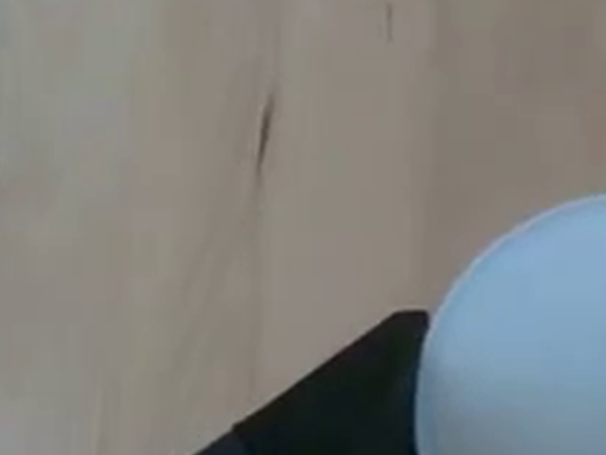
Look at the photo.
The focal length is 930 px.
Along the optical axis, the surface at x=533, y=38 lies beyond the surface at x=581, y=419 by 0.181 meters.
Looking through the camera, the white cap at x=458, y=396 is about 0.091 meters away.
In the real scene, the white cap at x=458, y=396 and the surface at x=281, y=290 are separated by 0.192 meters, point to point.
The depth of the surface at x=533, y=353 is 0.090 meters.
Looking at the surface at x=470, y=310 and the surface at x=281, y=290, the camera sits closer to the surface at x=470, y=310.
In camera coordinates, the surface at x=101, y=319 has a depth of 0.299 meters.
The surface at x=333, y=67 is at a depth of 0.288 meters.
